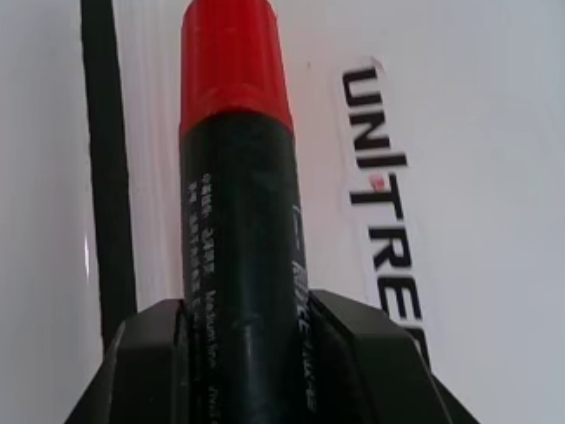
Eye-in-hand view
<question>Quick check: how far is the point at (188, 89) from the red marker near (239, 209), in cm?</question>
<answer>2.9 cm.</answer>
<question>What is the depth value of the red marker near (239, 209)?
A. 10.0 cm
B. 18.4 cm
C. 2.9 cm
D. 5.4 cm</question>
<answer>A</answer>
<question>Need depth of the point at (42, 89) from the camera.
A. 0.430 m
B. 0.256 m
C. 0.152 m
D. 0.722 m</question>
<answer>C</answer>
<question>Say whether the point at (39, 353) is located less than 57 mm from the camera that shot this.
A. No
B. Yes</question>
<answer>A</answer>
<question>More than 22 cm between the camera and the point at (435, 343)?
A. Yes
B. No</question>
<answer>B</answer>
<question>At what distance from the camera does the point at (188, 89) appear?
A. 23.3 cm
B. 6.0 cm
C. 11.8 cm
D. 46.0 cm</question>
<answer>C</answer>
